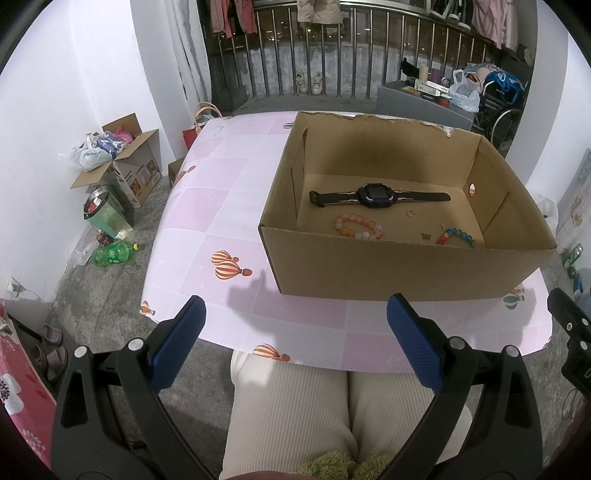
**Question:** What's the extra depth of the surface at (297, 46) beyond the surface at (318, 117) in m? Roughly is fine.
**Answer:** Behind the surface at (318, 117), at a greater camera distance, sits the surface at (297, 46), by 1.3m.

**Question:** From this vantage point, how far off is the surface at (140, 272) in m? Roughly is fine.
**Answer:** Relative to the camera, the surface at (140, 272) sits at a depth of 0.8m.

**Question:** Please report the distance between the lens and the surface at (337, 52). Answer in m. Roughly is fine.
**Answer:** The surface at (337, 52) sits 1.6m from the camera.

**Question:** What distance separates the surface at (347, 71) from the camera in m? Roughly is fine.
**Answer:** The surface at (347, 71) lies at roughly 1.7m from the camera.

**Question:** what is distance between the cardboard box located at (406, 266) and the surface at (318, 117)
Answer in m. Roughly is fine.
**Answer:** A string stretched from the cardboard box located at (406, 266) to the surface at (318, 117) would measure 0.2m.

